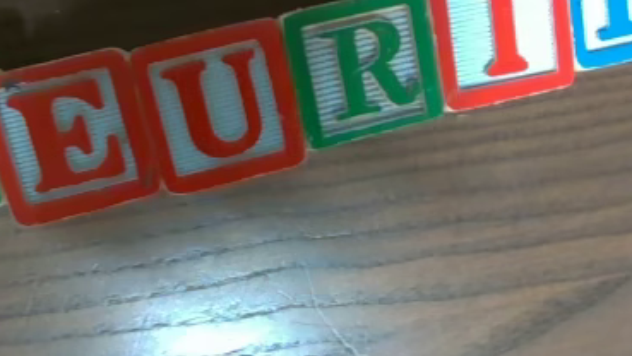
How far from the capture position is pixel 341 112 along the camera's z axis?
0.116 m

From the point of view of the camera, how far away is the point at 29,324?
13.8cm

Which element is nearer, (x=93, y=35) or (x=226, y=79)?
(x=226, y=79)

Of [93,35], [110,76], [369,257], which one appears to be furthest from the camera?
[369,257]

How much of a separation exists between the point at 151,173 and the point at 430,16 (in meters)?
0.065

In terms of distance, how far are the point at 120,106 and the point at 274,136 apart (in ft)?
0.102

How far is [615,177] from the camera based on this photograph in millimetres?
166

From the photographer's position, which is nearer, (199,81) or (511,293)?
(199,81)

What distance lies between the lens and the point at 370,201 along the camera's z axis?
0.152 metres

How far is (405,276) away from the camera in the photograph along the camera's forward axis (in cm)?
15.7

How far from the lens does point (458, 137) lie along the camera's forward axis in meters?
0.154

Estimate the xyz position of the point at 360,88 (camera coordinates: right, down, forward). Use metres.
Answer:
(0.009, -0.018, 0.116)

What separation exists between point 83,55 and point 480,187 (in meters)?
0.108

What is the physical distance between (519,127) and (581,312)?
60mm

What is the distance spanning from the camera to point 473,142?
0.510 feet

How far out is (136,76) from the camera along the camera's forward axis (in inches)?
4.18

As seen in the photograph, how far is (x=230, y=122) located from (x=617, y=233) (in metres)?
0.123

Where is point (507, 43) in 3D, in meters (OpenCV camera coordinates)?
(0.040, -0.028, 0.120)

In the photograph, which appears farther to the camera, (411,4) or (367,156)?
(367,156)

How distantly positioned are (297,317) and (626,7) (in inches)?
4.22

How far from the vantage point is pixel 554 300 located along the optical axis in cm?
16.8

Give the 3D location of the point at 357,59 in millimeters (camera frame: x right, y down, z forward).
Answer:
(8, -24, 115)

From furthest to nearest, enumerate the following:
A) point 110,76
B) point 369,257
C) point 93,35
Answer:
point 369,257 > point 93,35 > point 110,76
